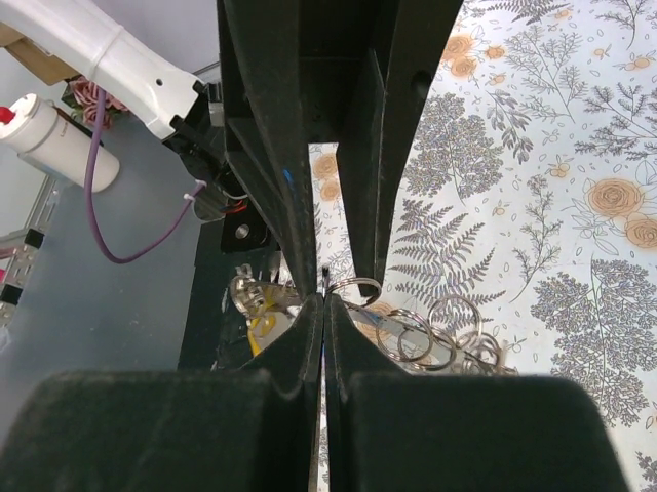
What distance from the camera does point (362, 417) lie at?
0.033 meters

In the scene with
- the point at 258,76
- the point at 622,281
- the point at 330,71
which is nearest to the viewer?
the point at 258,76

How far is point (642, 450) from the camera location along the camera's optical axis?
0.889 feet

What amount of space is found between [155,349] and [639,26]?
0.645m

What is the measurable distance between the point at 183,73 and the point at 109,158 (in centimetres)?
37.6

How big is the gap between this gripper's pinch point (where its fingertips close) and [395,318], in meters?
0.244

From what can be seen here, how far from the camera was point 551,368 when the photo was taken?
31.3 cm

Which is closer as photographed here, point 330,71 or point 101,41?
point 330,71

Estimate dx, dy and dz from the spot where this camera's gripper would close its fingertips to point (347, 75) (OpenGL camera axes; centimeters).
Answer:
(0.9, 8.8, -0.8)

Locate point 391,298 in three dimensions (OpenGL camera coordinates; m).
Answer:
(0.061, -0.047, -0.394)

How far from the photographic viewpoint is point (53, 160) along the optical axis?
24.85 inches

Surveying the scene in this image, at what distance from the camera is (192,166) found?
459mm

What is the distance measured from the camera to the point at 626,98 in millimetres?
385

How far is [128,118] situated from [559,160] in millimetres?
751

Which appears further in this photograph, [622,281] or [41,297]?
[41,297]

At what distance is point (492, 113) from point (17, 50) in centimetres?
94.2

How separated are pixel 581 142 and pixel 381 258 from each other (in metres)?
0.338

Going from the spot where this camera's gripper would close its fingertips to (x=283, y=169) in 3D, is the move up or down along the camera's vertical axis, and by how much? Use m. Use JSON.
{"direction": "up", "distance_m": 0.046}

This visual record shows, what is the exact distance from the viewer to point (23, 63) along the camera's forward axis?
0.857 meters

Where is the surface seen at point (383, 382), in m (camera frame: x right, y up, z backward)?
(0.004, -0.011, -0.033)

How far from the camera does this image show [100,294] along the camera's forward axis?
1.925 feet

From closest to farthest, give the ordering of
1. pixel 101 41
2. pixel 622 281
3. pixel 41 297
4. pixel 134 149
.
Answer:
pixel 622 281, pixel 101 41, pixel 41 297, pixel 134 149

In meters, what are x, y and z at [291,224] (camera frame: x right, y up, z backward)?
(-0.013, 0.009, -0.144)

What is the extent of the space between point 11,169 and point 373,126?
3.131ft

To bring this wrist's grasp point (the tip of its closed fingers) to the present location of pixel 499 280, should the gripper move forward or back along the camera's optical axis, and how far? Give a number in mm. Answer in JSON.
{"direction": "forward", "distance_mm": 210}

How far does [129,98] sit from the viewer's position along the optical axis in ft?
1.297

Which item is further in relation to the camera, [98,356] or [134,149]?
[134,149]
